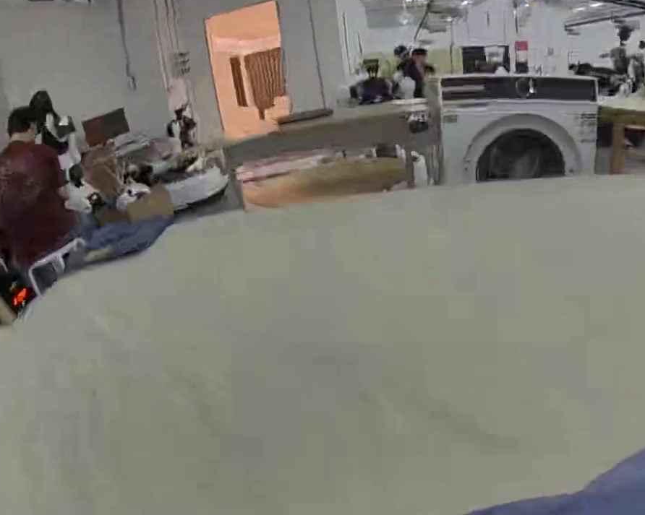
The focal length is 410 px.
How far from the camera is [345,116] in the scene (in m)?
1.54

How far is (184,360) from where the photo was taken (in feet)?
1.66

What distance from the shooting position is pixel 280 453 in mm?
334

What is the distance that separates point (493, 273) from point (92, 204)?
12.150 ft

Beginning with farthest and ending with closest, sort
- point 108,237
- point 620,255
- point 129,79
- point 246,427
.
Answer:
point 129,79 → point 108,237 → point 620,255 → point 246,427

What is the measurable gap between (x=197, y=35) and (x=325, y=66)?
81.08 inches

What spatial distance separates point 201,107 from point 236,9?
1.59 meters

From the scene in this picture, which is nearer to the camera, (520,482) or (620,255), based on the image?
(520,482)

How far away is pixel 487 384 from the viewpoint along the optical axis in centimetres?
35.2

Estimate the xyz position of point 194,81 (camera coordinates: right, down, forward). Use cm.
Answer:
(-206.2, -273.9, 604.4)

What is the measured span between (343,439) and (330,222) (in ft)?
2.02

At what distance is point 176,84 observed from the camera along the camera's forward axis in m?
5.73

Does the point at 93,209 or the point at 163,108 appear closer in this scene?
the point at 93,209

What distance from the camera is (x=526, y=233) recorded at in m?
0.67

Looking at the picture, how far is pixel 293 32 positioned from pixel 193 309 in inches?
243.69

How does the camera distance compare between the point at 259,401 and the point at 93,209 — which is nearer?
the point at 259,401

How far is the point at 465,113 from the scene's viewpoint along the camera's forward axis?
1347mm

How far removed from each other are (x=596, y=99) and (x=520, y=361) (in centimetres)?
136.6

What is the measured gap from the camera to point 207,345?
52.2 centimetres

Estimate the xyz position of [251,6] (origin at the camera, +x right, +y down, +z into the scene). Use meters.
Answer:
(-1.264, -3.831, 5.693)

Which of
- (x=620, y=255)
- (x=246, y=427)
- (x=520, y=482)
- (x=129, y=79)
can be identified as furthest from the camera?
(x=129, y=79)

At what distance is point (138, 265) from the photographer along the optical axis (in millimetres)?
897

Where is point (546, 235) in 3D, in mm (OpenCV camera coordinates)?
(384, -52, 649)
